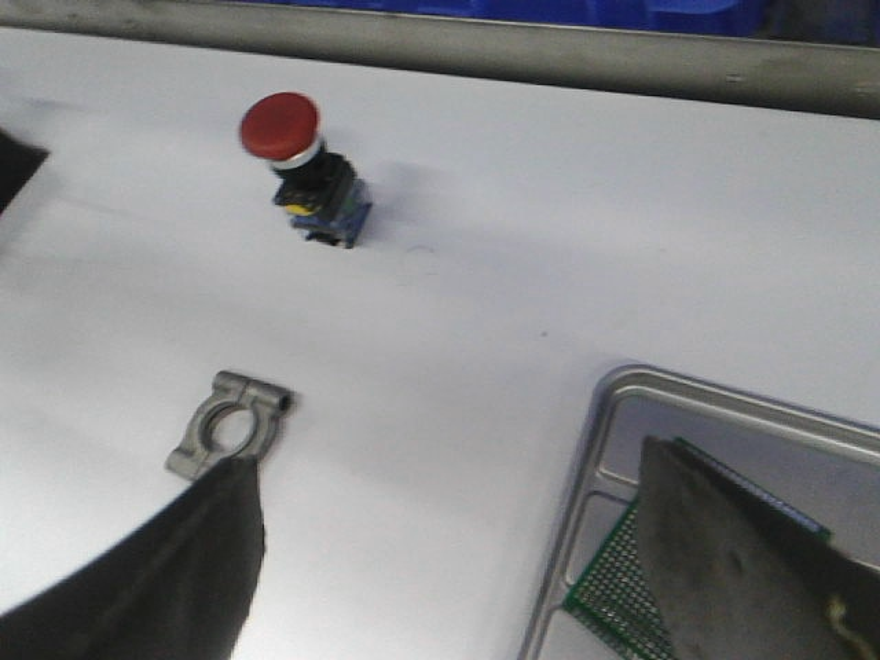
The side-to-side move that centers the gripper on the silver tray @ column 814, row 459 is 5.4 inches right.
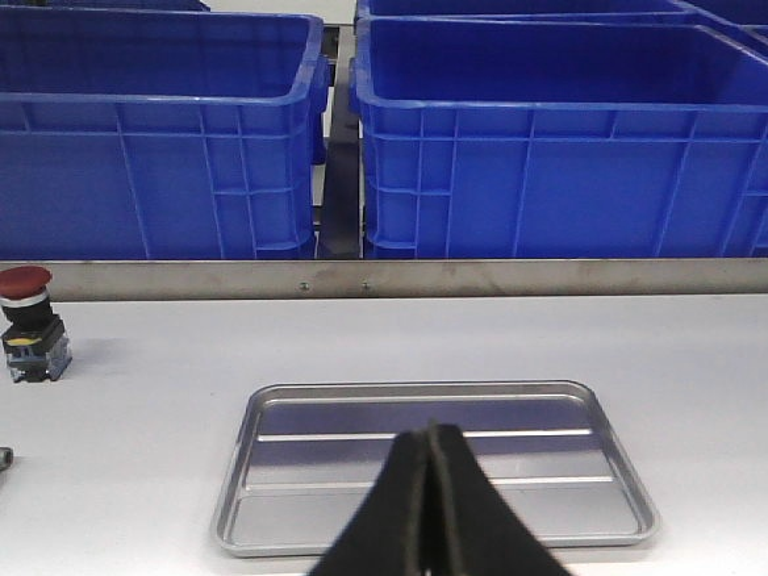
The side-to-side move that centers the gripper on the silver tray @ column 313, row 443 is 2.7 inches left.
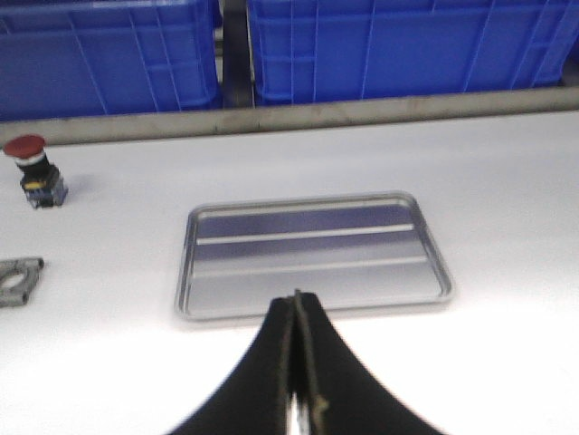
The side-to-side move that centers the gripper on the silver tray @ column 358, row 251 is 2.5 inches right.
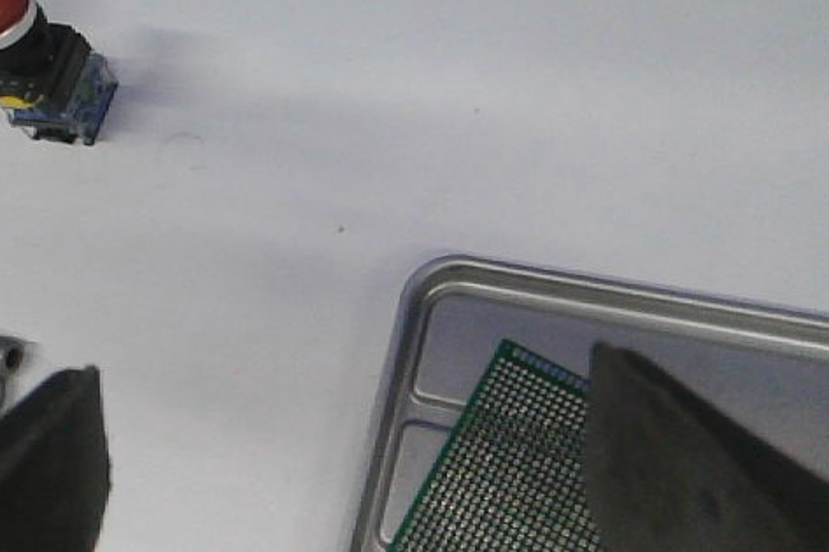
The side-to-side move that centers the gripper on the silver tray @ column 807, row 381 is 5.3 inches right.
